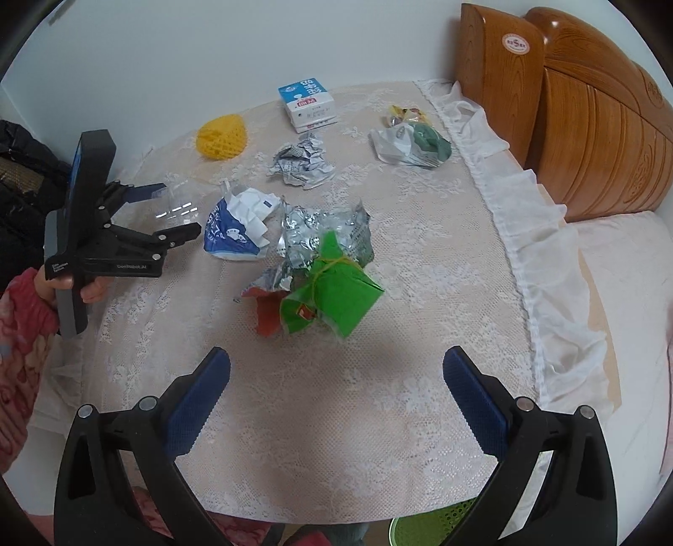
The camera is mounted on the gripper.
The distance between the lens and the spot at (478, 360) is 7 inches.
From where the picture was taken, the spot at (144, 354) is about 9 inches away.
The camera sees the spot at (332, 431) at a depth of 7 inches.
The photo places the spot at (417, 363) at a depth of 7 inches.
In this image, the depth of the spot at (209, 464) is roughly 7 inches.
